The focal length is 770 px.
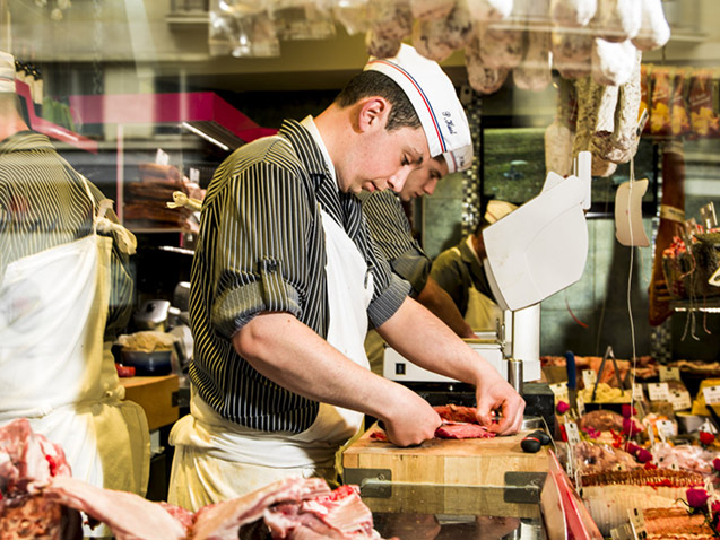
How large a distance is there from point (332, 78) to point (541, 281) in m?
1.02

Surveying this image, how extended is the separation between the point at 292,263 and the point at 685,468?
2494 mm

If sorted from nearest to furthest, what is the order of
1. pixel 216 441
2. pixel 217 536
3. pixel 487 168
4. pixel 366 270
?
1. pixel 217 536
2. pixel 216 441
3. pixel 366 270
4. pixel 487 168

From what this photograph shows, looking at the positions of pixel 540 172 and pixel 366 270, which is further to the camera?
pixel 540 172

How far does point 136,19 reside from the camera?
202cm

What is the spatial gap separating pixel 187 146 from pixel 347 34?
1.05m

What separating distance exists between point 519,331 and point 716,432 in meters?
1.98

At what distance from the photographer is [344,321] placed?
6.97 feet

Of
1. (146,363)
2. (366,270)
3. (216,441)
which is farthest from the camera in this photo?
(146,363)

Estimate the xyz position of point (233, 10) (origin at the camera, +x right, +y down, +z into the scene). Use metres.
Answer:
(-0.27, -0.56, 1.65)

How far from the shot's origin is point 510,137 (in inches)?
238

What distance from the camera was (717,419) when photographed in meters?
4.60

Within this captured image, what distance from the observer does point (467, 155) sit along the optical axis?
9.10 ft

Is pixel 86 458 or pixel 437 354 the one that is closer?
pixel 86 458

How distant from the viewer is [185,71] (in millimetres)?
2009

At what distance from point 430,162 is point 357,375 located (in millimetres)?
2127

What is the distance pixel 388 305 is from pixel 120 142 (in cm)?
98

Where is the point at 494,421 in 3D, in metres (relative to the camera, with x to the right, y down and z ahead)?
(0.39, 0.44, 2.26)

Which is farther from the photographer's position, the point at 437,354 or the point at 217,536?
the point at 437,354

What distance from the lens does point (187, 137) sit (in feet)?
8.41

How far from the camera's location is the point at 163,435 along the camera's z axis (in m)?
2.89

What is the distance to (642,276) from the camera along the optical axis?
19.9ft

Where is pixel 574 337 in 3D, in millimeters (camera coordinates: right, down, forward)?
(1749, 549, 6340)
